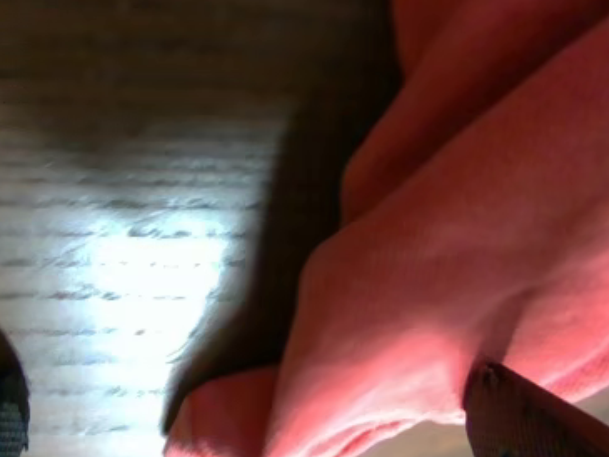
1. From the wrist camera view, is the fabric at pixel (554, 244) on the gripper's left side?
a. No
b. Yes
a
